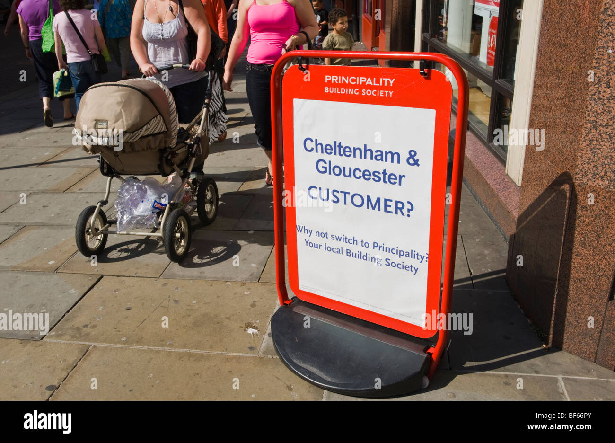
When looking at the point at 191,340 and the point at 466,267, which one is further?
the point at 466,267

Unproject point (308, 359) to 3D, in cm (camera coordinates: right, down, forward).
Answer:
(0, 79, 312)

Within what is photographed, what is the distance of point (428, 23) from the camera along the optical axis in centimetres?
859

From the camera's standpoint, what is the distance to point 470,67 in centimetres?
630

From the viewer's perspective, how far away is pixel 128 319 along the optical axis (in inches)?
147

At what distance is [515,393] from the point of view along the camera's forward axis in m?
2.92

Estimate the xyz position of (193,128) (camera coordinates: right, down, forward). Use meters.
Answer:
(-1.04, -0.85, 4.98)

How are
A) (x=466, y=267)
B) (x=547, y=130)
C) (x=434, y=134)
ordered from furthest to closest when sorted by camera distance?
1. (x=466, y=267)
2. (x=547, y=130)
3. (x=434, y=134)

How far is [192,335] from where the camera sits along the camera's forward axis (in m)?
3.52

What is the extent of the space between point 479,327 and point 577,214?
0.94 m

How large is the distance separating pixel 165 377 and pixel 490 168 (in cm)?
350

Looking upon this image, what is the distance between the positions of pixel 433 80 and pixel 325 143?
717 mm

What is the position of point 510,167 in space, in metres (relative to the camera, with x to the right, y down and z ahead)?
(1.79, -0.47, 4.82)

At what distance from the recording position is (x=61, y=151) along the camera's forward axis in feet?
24.9

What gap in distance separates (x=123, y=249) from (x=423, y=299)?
2815mm

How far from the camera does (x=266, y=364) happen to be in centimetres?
322

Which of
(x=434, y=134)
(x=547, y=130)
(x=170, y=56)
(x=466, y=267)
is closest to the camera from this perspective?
(x=434, y=134)

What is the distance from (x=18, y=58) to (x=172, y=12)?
14292mm

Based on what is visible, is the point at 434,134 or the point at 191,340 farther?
the point at 191,340

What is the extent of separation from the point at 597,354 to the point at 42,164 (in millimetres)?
6616

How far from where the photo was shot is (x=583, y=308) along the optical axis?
3051mm

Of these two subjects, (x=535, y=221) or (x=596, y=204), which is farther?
(x=535, y=221)

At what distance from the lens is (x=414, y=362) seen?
296 centimetres
